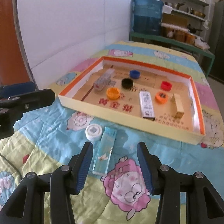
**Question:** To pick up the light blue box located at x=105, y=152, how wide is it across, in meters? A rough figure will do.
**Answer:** 0.02 m

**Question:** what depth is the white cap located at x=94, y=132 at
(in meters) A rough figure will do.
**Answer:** 0.20 m

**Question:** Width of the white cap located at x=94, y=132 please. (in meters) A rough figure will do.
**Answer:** 0.03 m

